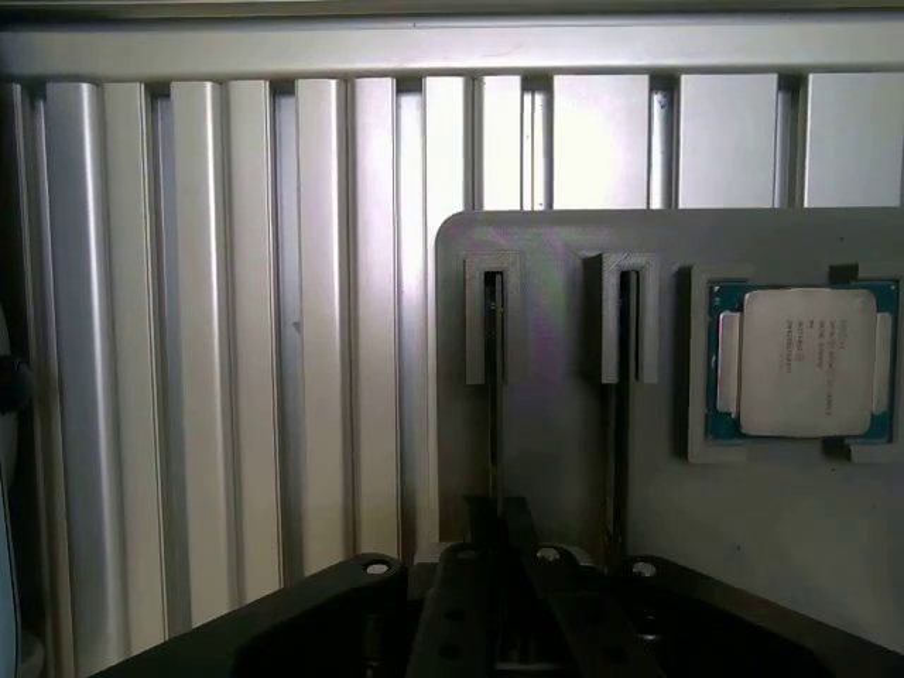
[request] The processor chip @ x=808, y=338 — how wide is it in reality?
[reply] 3.7 cm
[request] How far from the camera would you say the processor chip @ x=808, y=338 is?
[reply] 15.3 cm
